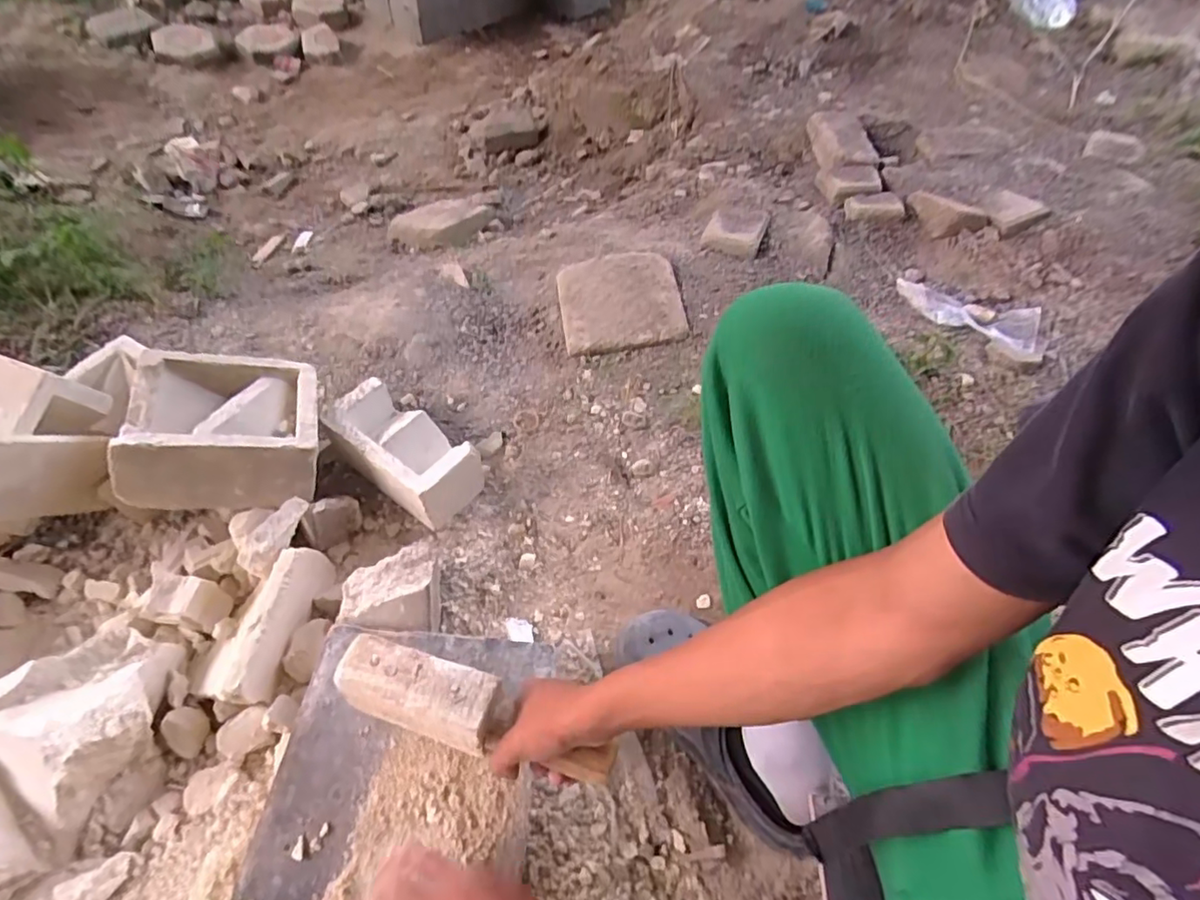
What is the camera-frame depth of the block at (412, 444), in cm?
79.0
